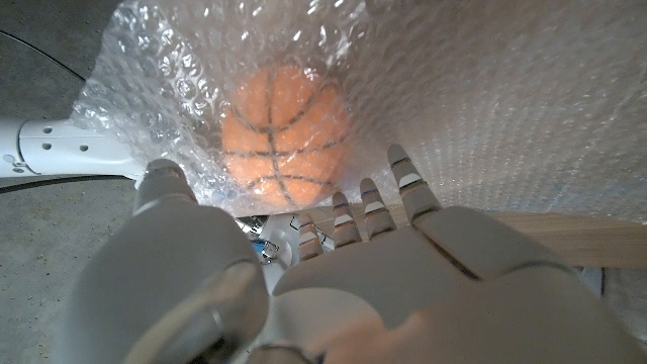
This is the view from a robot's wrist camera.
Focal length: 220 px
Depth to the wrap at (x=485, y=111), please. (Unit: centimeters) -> Roughly 19.3 cm.
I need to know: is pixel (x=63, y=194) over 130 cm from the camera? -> Nope.
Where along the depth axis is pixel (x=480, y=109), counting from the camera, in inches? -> 7.6 in, roughly.
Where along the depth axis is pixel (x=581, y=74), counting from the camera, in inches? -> Depth: 5.8 in.
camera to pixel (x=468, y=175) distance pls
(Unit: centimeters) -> Around 27.7 cm.
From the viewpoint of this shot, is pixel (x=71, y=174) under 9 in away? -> Nope.
